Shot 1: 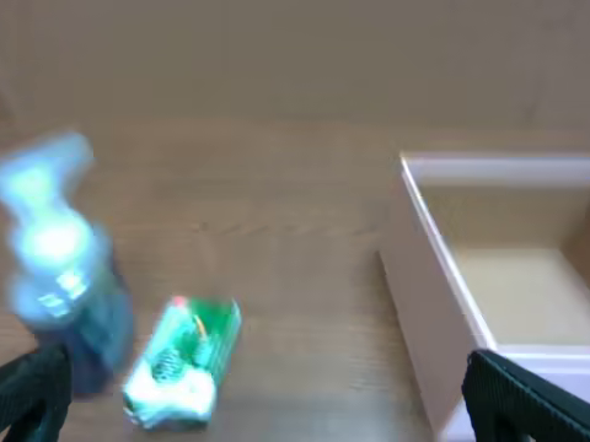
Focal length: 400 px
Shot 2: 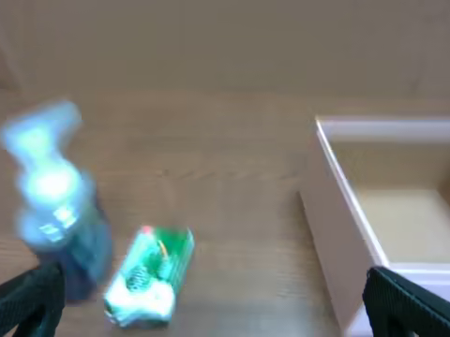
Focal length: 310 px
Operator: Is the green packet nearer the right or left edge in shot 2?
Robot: left
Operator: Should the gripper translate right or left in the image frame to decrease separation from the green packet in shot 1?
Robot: left
